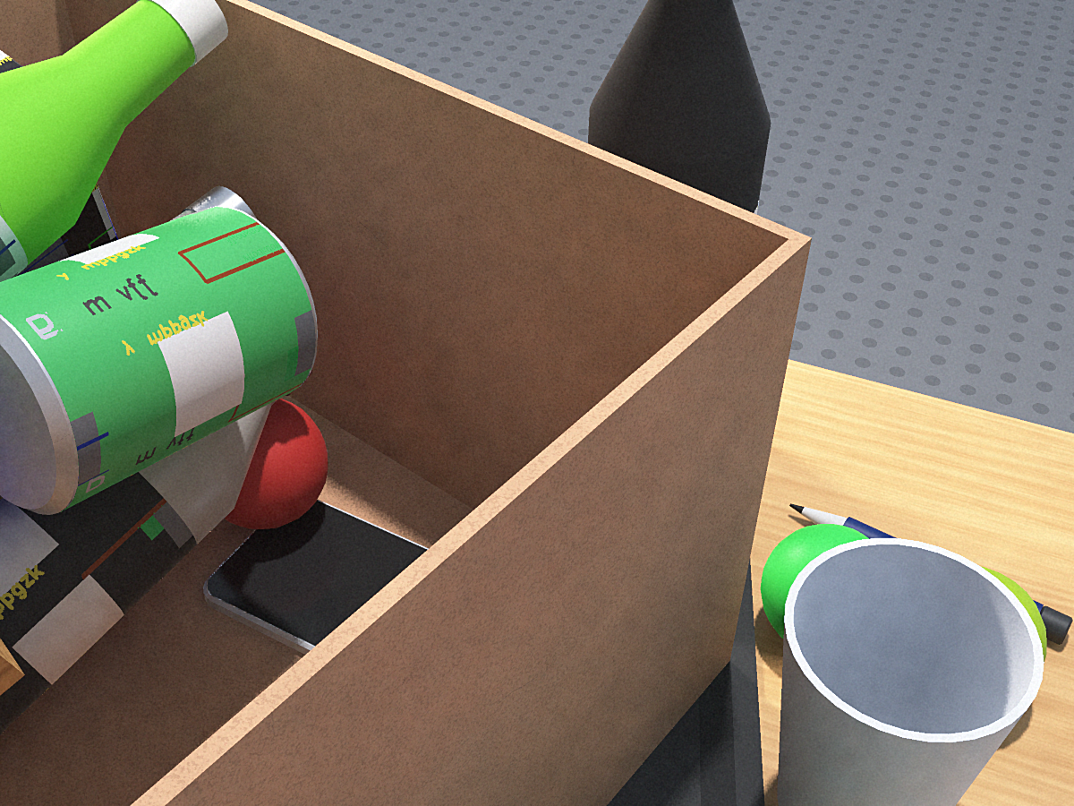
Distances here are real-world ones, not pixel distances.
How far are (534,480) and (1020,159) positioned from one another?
2075 millimetres

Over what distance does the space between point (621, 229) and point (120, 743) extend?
0.940ft

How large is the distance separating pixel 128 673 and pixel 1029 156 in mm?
2009

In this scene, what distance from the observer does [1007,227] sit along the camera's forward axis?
2024 millimetres

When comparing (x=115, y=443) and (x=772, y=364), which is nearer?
(x=115, y=443)

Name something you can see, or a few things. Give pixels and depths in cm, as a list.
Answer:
- can [144,352]: 40.2 cm

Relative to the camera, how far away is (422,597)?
0.995 ft

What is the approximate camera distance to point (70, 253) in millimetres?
549

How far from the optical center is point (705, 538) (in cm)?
45.4

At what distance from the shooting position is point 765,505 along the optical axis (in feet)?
2.054

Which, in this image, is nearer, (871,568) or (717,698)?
(871,568)

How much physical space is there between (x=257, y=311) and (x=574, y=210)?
4.65 inches

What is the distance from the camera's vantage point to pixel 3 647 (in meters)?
0.432

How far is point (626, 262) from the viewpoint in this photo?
459mm

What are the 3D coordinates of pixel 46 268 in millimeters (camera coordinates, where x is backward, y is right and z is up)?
(-412, -158, 43)

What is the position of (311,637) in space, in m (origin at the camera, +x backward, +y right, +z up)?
(-0.545, -0.096, -0.100)

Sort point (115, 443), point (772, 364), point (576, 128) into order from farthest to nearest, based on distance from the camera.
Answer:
point (576, 128)
point (772, 364)
point (115, 443)

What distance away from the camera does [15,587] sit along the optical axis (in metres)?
0.464
